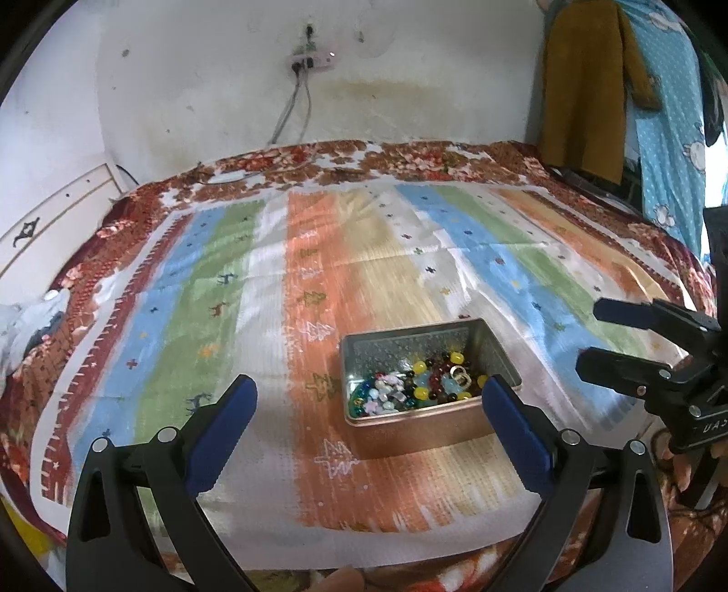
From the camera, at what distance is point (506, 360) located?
0.218 metres

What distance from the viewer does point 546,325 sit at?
1.136ft

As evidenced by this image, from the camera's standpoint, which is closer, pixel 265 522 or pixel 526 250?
pixel 265 522

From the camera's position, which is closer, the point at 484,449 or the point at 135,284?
the point at 484,449

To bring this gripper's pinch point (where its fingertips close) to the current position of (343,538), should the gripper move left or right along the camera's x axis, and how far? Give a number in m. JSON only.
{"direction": "left", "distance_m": 0.019}

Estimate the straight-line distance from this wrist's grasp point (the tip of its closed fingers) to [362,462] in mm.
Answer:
133

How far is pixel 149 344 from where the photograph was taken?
1.004 ft

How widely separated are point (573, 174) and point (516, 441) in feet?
4.648

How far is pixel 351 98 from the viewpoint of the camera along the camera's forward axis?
921mm

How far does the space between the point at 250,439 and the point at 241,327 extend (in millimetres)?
164

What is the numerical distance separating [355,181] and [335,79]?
508mm

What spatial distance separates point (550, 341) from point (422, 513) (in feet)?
0.916

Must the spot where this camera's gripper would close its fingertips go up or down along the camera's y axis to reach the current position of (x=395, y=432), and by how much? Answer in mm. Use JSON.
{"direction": "down", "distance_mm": 63}

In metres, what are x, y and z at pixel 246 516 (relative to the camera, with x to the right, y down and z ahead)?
(-0.100, 0.175, 0.161)

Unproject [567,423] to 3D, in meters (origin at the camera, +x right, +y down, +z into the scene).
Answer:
(0.205, 0.127, 0.216)

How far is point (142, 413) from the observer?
0.723 feet

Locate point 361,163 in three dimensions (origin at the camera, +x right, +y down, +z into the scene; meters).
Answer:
(-0.028, -0.499, 0.934)

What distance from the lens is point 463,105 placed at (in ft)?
3.315

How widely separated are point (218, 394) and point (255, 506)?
12.9cm

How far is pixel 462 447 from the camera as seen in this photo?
21.8 centimetres

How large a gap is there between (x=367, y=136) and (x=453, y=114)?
0.423 m

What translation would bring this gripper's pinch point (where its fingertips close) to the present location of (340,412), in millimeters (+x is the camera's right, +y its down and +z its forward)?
(-27, 73, 124)

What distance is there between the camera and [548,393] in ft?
0.814

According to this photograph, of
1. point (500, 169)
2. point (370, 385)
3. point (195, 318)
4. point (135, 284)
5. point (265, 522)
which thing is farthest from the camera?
point (500, 169)

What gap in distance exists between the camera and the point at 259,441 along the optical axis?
8.66 inches

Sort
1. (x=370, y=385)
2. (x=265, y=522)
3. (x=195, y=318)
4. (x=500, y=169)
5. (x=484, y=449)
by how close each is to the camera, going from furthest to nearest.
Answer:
1. (x=500, y=169)
2. (x=195, y=318)
3. (x=370, y=385)
4. (x=484, y=449)
5. (x=265, y=522)
